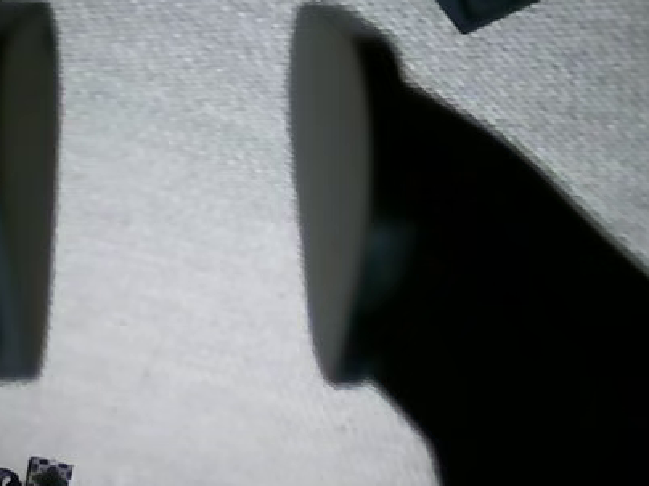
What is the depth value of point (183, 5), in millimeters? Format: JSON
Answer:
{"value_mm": 743}
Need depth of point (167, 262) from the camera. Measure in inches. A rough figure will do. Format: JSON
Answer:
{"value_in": 38}
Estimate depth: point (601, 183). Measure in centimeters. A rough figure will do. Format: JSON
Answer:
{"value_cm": 91}
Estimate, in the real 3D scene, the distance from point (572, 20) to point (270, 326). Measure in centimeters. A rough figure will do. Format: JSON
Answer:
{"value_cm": 48}
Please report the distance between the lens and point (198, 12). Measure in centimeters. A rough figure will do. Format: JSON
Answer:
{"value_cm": 75}
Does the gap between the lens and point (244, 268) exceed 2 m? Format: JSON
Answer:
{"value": false}
